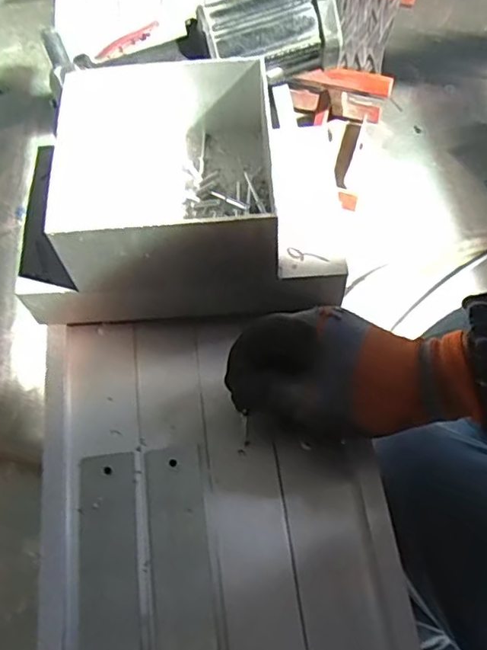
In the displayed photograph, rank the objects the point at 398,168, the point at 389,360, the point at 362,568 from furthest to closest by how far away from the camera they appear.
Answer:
the point at 398,168 → the point at 362,568 → the point at 389,360

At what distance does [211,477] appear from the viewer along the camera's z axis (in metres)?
0.428

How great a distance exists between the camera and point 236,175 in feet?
1.575

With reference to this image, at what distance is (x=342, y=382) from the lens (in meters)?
0.361

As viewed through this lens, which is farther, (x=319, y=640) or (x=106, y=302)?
(x=106, y=302)

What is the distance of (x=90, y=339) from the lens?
1.585 feet

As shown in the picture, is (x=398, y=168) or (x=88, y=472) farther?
(x=398, y=168)

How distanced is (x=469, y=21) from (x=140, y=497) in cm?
158.2

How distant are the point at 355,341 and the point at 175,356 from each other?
0.557ft

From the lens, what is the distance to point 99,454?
1.434 ft

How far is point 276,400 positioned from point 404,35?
1.407m

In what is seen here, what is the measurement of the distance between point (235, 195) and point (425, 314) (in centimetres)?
80.7

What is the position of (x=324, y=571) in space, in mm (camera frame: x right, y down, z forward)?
(55, 167, 397)

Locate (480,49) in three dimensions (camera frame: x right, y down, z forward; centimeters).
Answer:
(59.8, -69.5, 147.6)

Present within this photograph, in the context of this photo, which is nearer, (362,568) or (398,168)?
(362,568)

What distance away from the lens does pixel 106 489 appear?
425mm

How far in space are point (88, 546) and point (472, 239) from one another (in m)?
1.033

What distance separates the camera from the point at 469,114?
1.379m

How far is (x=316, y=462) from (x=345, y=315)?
0.392 feet

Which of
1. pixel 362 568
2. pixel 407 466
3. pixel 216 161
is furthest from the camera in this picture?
pixel 216 161

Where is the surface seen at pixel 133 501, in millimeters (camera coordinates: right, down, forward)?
(-80, 128, 423)

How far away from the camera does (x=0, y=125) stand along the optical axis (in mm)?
1449

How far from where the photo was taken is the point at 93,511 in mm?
417
